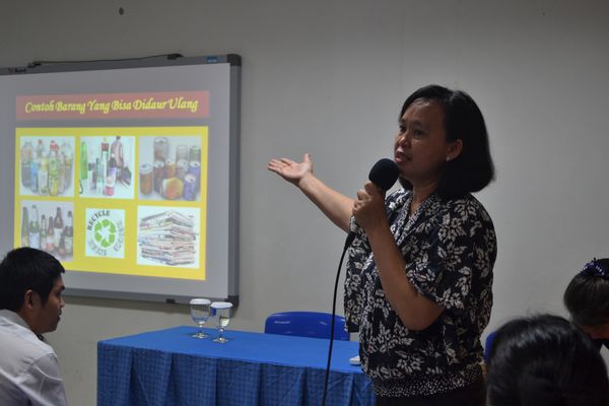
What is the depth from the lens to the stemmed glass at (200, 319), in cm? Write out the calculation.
Edges: (200, 298), (200, 338)
Actual size across the view: about 16.9 cm
Size in pixels = 338 - 298 = 40 px
Focal length: about 760 px
Depth = focal length * actual size / size in pixels = 760 * 16.9 / 40 = 321.1 cm
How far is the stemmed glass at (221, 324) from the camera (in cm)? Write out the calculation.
Edges: (222, 301), (217, 342)
Actual size across the view: about 17.1 cm
Size in pixels = sqrt((222 - 217)^2 + (342 - 301)^2) = 41 px
Depth = focal length * actual size / size in pixels = 760 * 17.1 / 41 = 317.0 cm
